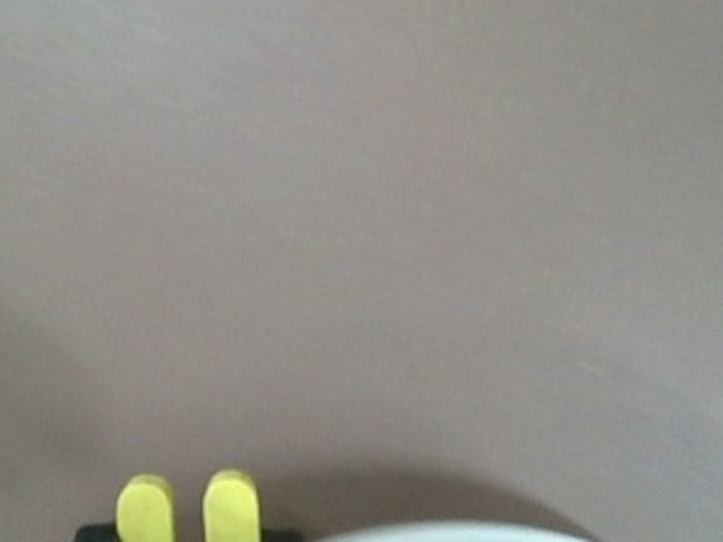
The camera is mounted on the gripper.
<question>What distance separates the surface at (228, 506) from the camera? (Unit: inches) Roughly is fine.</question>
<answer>roughly 6 in</answer>
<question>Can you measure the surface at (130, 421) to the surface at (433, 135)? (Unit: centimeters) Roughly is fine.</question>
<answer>roughly 10 cm</answer>
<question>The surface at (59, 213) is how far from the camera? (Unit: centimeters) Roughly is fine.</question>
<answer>roughly 22 cm</answer>
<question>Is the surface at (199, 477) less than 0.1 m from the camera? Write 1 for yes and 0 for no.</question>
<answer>0</answer>
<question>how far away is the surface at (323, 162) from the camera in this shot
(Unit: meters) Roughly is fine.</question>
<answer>roughly 0.23 m</answer>
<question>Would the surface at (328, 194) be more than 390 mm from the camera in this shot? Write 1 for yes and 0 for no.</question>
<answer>0</answer>
